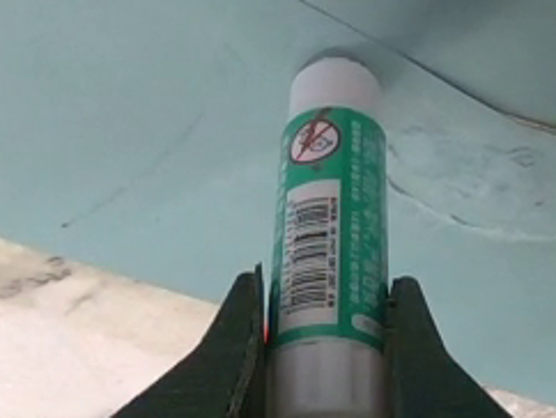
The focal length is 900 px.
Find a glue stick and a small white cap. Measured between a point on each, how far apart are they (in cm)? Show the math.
Glue stick: pixel (327, 295), depth ≈ 13.5 cm
Small white cap: pixel (327, 382), depth ≈ 12.5 cm
Gap in the image plane ≈ 1.1 cm
Depth gap = 13.5 - 12.5 = 1.0 cm
Straight-line distance = √(gap in the image plane² + depth gap²) = √(1.1² + 1.0²) = 1.5 cm
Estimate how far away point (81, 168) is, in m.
0.197
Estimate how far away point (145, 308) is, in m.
0.228
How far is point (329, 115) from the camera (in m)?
0.161
